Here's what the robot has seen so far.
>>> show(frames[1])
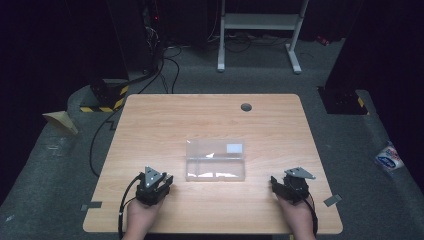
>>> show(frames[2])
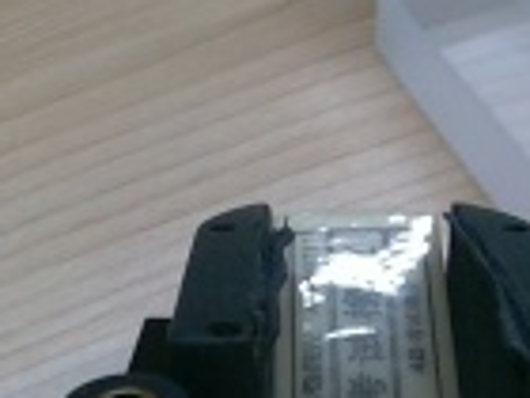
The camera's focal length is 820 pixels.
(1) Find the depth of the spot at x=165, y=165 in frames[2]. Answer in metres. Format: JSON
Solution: {"answer_m": 0.179}
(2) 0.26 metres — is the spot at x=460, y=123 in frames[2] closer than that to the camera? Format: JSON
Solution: {"answer": true}
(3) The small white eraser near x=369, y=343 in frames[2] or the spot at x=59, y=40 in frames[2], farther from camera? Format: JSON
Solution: {"answer": "spot at x=59, y=40 in frames[2]"}
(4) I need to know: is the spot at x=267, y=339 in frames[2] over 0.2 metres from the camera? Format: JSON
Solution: {"answer": false}
